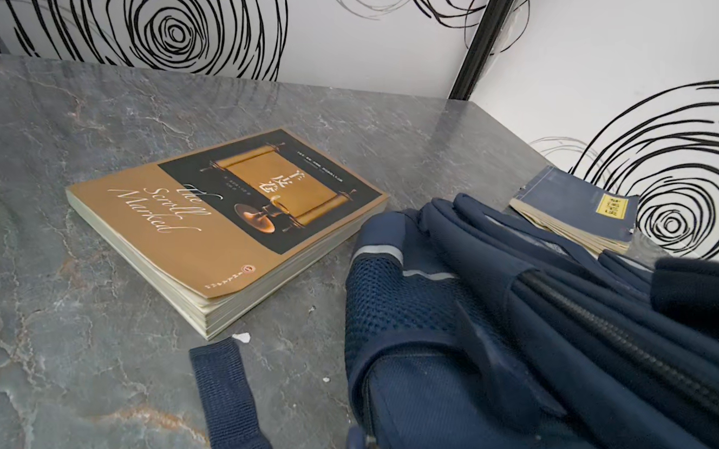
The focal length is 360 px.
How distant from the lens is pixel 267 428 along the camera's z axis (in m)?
0.180

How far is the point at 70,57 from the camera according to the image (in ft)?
1.488

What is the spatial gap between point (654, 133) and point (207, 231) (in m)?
0.633

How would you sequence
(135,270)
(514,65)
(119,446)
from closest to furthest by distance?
(119,446) < (135,270) < (514,65)

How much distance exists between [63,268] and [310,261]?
0.152 m

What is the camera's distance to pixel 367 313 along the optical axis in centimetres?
18.8

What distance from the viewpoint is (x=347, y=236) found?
30.7 centimetres

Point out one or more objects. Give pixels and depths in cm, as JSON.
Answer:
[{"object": "loose navy strap", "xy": [233, 433], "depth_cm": 17.3}, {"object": "brown book", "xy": [228, 220], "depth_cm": 26.1}]

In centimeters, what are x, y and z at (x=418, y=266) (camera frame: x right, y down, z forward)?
(3.6, 2.6, 22.4)

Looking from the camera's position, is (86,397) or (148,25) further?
(148,25)

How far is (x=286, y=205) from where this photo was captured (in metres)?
0.296

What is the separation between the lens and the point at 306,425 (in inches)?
7.34

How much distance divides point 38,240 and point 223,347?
0.134 m

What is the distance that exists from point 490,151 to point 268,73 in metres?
0.363

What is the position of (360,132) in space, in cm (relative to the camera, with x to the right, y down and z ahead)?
(0.1, -10.9, 48.7)

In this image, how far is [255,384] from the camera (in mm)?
195

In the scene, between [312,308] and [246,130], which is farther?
[246,130]

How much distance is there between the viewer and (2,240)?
216 mm
